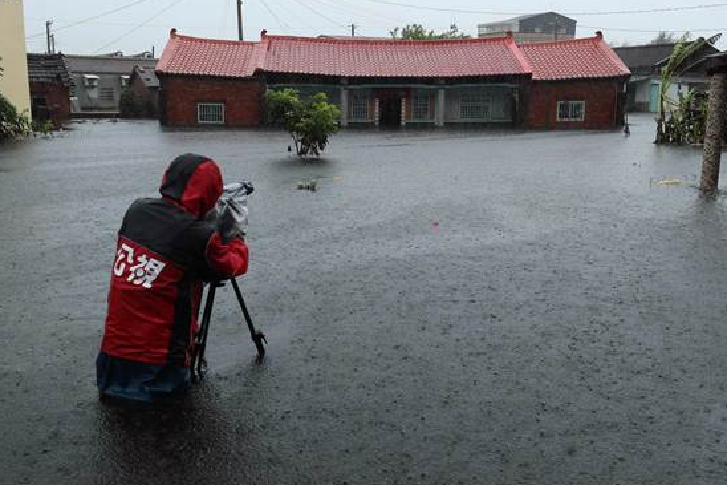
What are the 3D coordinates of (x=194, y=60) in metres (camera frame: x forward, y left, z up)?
(33.46, 7.75, 8.33)

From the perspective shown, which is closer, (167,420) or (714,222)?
(167,420)

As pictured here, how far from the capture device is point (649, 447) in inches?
143

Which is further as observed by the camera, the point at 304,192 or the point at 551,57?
the point at 551,57

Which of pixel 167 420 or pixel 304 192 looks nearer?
pixel 167 420

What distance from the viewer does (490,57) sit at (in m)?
35.4

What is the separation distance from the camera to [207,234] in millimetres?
3868

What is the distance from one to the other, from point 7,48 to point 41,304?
2547 centimetres

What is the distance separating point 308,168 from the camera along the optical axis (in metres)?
15.9

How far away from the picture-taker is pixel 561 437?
3.71 metres

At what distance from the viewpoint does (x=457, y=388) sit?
4294 mm

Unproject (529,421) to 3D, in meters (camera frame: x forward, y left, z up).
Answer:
(3.89, -0.88, -0.95)

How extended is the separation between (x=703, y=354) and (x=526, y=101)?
31.0 m

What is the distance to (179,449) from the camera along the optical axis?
3529mm

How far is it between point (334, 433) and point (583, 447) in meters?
1.23

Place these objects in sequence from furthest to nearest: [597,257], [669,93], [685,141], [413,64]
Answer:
[669,93] > [413,64] > [685,141] > [597,257]

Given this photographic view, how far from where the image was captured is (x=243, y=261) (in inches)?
158

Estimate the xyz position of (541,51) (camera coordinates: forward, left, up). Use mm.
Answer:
(36362, -8756, 9385)

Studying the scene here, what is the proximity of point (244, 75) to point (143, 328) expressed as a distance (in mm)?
30423

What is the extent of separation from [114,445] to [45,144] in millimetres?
20686

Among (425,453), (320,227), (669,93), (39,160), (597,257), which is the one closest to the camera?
(425,453)

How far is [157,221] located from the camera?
12.9ft

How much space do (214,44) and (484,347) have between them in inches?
1295
